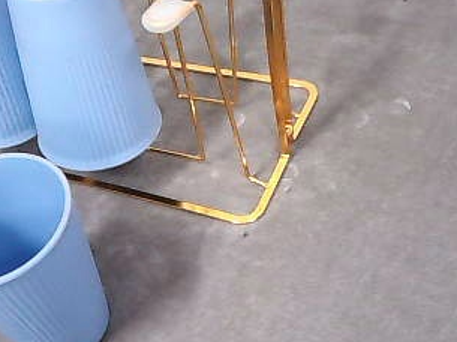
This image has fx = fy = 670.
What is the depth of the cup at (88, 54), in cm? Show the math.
Actual span ≈ 6.7 cm
Endpoints: (25, 76), (134, 39)
Span in pixels = √((134 − 25)² + (76 − 39)²) = 115 px
Depth = focal length × actual span ÷ span in pixels = 670 × 6.7 ÷ 115 = 39.0 cm
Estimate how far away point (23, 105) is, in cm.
44.2
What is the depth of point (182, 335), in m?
0.40
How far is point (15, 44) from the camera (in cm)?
41.3
